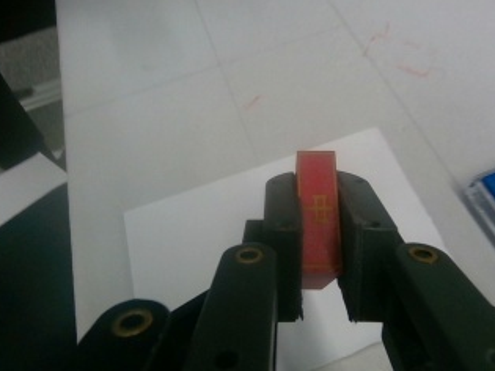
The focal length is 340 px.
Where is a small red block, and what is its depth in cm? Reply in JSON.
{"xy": [318, 222], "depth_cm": 9.0}
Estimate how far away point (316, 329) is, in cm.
14.8
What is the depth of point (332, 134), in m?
0.196
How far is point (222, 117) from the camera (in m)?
0.209
